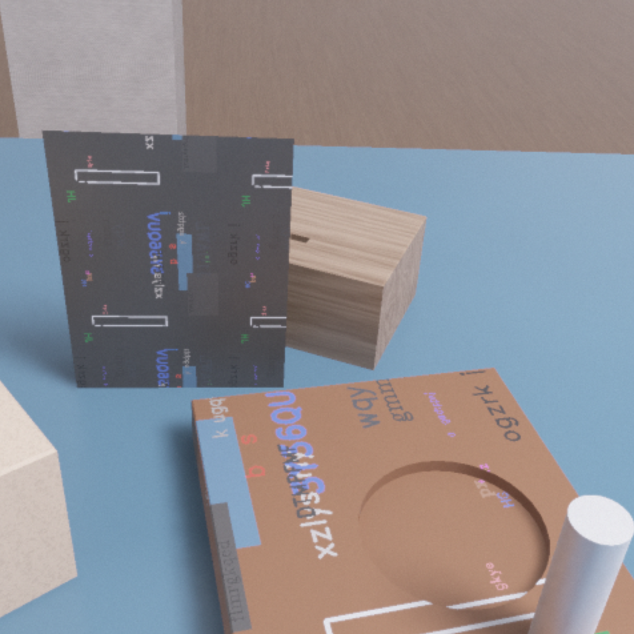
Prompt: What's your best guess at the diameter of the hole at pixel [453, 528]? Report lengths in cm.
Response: 5

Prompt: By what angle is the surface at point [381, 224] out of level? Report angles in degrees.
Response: 0

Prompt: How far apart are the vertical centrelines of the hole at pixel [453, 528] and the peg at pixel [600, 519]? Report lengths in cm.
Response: 4

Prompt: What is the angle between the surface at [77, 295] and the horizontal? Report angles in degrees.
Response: 90

